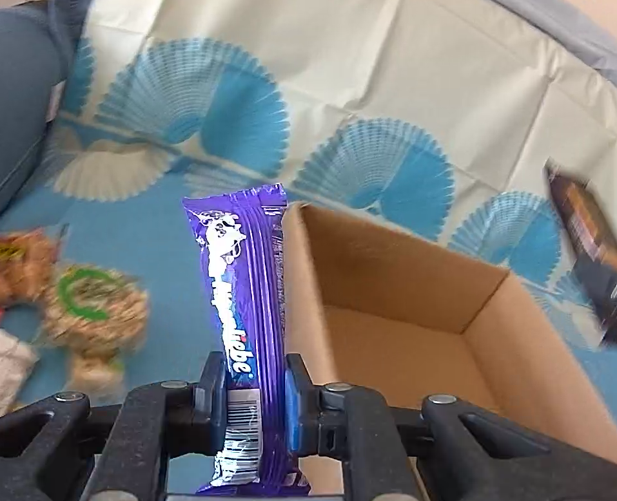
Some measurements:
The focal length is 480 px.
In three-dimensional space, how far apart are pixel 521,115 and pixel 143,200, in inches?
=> 24.5
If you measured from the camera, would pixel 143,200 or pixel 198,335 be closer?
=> pixel 198,335
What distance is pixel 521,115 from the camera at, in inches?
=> 29.5
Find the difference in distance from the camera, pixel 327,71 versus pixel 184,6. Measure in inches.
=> 3.5
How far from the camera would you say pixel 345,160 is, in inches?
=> 27.5
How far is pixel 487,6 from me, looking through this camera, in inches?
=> 26.5
